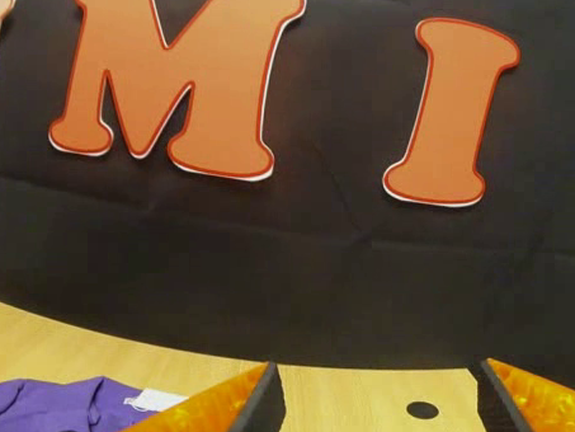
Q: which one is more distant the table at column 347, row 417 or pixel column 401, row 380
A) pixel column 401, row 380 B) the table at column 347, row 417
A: A) pixel column 401, row 380
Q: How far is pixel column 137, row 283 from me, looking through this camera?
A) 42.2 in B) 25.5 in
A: B) 25.5 in
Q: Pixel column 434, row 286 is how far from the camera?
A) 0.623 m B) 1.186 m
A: A) 0.623 m
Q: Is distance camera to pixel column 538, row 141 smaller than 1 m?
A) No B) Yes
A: B) Yes
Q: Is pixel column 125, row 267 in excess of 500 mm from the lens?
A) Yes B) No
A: A) Yes
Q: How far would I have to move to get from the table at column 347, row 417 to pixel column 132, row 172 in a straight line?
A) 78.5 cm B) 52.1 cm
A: B) 52.1 cm
